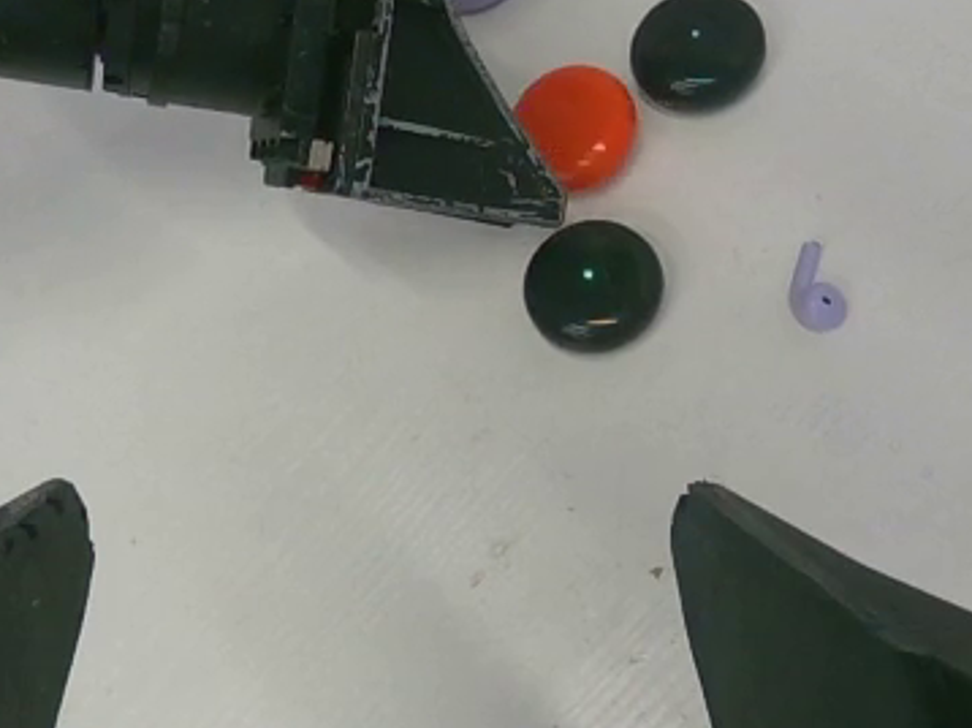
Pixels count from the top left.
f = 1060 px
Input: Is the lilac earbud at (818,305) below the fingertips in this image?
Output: no
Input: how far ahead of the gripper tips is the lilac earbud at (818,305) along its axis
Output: 6.4 in
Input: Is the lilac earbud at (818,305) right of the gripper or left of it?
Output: right
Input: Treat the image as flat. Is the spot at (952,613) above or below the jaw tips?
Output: below
